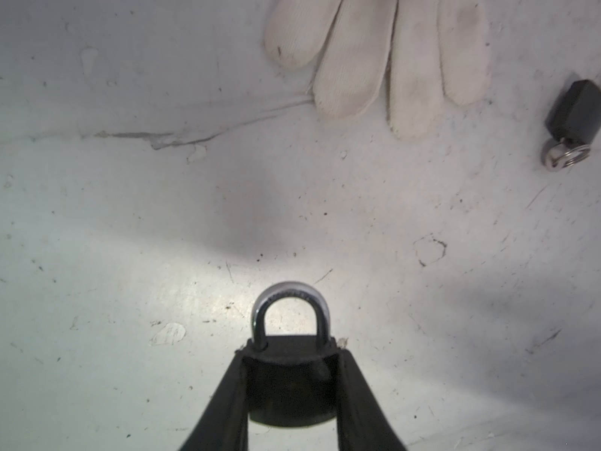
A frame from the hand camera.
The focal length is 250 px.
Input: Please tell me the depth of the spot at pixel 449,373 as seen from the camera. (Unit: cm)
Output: 19.5 centimeters.
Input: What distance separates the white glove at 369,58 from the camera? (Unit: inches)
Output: 4.8 inches.
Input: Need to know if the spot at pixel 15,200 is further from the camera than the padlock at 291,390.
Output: Yes.
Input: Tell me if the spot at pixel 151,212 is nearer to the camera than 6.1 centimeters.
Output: No.
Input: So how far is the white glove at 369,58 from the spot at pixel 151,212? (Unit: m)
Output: 0.127 meters.
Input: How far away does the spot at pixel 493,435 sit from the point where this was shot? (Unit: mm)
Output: 223 millimeters.
